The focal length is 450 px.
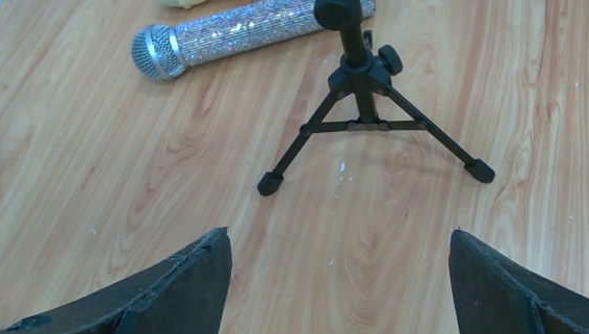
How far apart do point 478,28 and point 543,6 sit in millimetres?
63

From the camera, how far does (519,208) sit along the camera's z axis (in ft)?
1.009

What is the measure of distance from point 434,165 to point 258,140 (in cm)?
15.2

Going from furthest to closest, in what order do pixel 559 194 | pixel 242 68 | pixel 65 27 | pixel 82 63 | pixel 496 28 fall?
pixel 65 27
pixel 82 63
pixel 242 68
pixel 496 28
pixel 559 194

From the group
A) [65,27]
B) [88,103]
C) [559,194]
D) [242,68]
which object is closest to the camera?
[559,194]

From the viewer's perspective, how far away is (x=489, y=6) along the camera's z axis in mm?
404

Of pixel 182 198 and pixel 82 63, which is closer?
pixel 182 198

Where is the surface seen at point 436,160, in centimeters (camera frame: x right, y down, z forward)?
(11.2, -0.5, 34.4)

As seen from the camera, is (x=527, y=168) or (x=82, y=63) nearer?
(x=527, y=168)

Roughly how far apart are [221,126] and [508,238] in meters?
0.260

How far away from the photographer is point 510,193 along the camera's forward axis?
0.315 meters

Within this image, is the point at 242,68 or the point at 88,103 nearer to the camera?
the point at 242,68

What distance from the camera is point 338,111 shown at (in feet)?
1.285

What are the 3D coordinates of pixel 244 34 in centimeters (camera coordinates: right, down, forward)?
(-4.5, -12.1, 42.6)

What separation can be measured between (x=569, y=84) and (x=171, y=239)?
0.347 metres

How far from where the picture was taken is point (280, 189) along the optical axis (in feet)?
1.210

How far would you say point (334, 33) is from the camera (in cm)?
43.7

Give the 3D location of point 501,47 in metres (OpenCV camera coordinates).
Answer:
(0.180, -0.105, 0.379)

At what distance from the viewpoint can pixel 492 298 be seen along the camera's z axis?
102mm

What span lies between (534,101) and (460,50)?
81 mm

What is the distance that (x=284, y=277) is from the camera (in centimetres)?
33.2

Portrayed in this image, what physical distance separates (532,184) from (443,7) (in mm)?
197

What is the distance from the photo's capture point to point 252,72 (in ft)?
1.446
